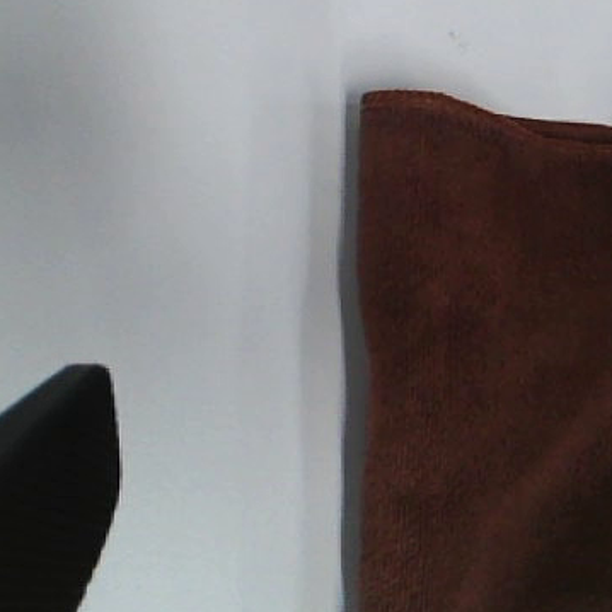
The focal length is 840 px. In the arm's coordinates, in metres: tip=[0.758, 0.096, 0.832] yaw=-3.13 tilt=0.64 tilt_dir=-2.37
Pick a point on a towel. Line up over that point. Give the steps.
Towel: at (532, 338)
Going straight down, the gripper lands at: (168, 344)
Error right in the picture ~ 0.115 m
Error up in the picture ~ -0.002 m
Picture right, in the arm's axes = (cos(yaw), sin(yaw)) = (cos(-3.13), sin(-3.13)) = (-1.000, -0.012)
Picture up, in the arm's axes = (-sin(yaw), cos(yaw)) = (0.012, -1.000)
Move = error right * picture right + error up * picture up = 0.115 * (-1.000, -0.012) + (-0.002) * (0.012, -1.000) = (-0.115, 0.001) m
New position = tip + move = (0.758, 0.096) + (-0.115, 0.001) = (0.643, 0.097) m
Distance to move = sqrt((-0.115)**2 + 0.001**2) = 0.115 m
Lined up to begin with (within 0.02 m)? 0.115 >= 0.02, so no
